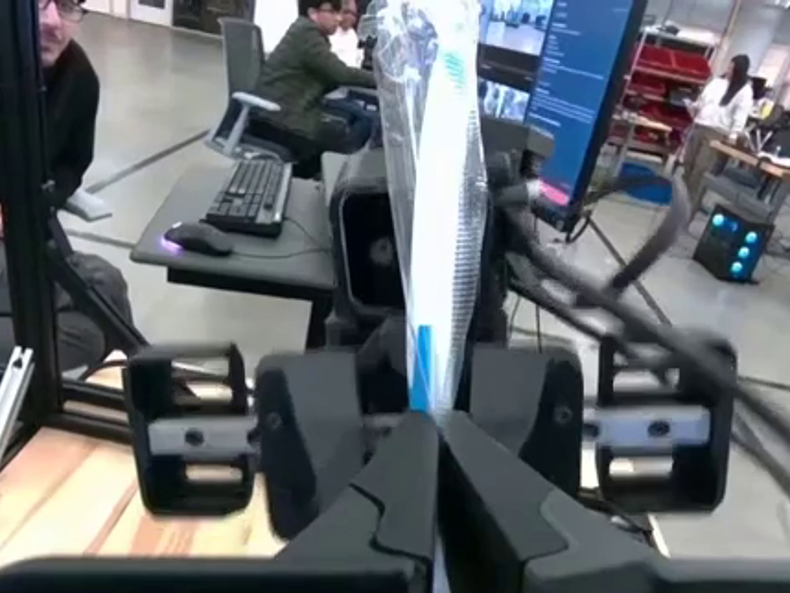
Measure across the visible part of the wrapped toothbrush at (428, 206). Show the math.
Real size ≈ 1.8 cm
Edges: (393, 208), (485, 204)
Size in the image = √((485 - 393)² + (208 - 204)²) = 92 px
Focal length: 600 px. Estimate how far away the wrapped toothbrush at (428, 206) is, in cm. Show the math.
Depth = focal length × real size / size in the image = 600 × 1.8 / 92 = 11.7 cm
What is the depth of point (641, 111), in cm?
566.9
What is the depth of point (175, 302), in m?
2.675
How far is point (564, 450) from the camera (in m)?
0.158
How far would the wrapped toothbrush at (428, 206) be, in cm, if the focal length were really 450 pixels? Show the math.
Depth = focal length × real size / size in the image = 450 × 1.8 / 92 = 8.8 cm
